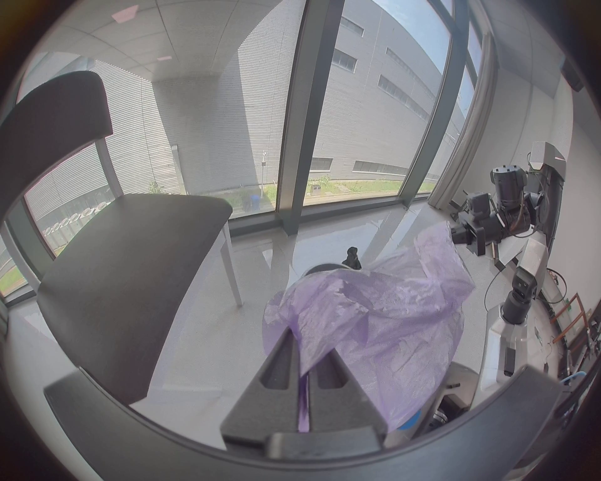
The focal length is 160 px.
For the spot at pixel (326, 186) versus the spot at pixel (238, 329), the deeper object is the spot at pixel (326, 186).
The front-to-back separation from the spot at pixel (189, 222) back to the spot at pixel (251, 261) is 512 millimeters.
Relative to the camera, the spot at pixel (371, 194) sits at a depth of 1345 millimeters.
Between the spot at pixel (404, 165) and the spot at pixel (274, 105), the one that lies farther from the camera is the spot at pixel (404, 165).
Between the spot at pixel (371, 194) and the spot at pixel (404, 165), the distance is 476 millimeters.
